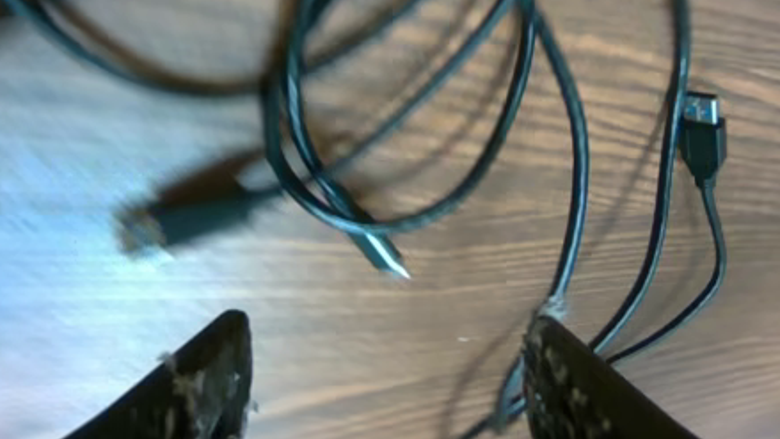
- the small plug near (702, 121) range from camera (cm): 23.8
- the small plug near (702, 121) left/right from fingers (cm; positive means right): 12.8
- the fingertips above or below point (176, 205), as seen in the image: below
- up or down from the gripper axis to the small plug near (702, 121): down
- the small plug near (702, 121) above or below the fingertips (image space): above
